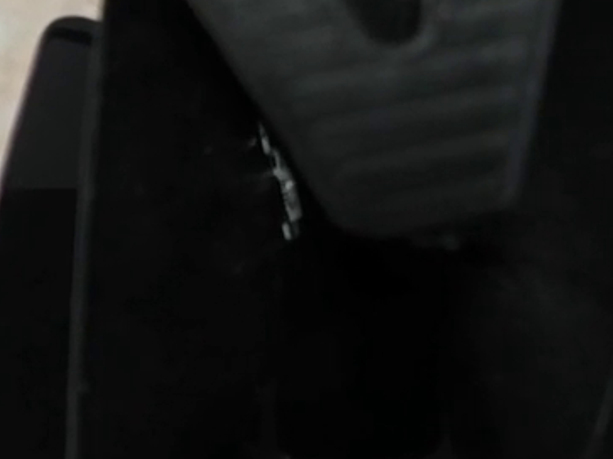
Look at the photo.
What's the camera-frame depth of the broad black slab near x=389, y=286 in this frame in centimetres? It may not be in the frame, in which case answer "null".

About 9.4 centimeters

